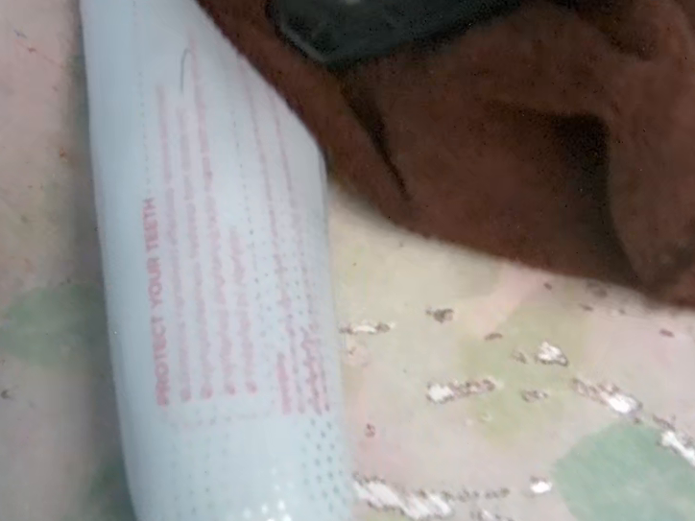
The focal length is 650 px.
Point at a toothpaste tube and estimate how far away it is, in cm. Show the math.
Location: (201, 146)
Endpoints: (110, 347), (334, 328)
Size in pixels = √((334 - 110)² + (347 - 328)²) = 225 px
Physical size ≈ 3.2 cm
Distance from the camera = focal length · physical size / size in pixels = 650 · 3.2 / 225 = 9.2 cm
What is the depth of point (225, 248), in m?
0.091
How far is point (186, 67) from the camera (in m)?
0.098
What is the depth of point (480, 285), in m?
0.110
